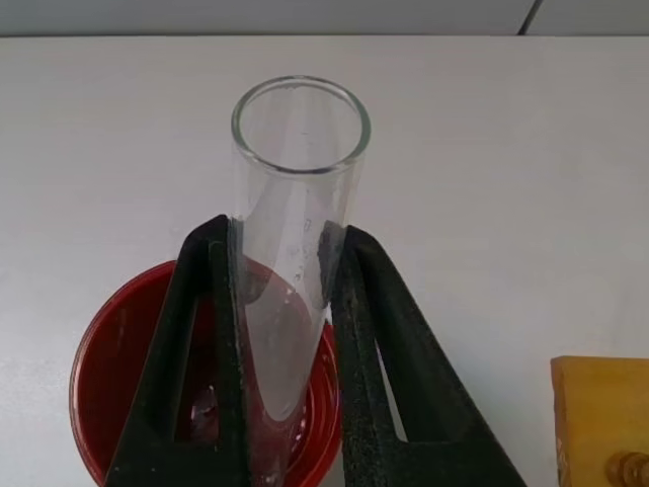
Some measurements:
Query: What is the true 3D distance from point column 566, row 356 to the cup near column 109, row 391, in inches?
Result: From point column 566, row 356 to the cup near column 109, row 391 it is 7.2 in.
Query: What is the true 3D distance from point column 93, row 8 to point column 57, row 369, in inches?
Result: From point column 93, row 8 to point column 57, row 369 it is 7.0 in.
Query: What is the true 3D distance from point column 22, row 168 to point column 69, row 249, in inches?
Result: From point column 22, row 168 to point column 69, row 249 it is 2.0 in.
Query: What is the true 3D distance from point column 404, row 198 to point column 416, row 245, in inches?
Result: From point column 404, row 198 to point column 416, row 245 it is 0.9 in.
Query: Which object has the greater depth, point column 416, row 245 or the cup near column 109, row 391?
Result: Seen from the camera, of point column 416, row 245 and the cup near column 109, row 391 the further one is point column 416, row 245.
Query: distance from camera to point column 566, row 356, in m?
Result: The depth of point column 566, row 356 is 0.282 m.
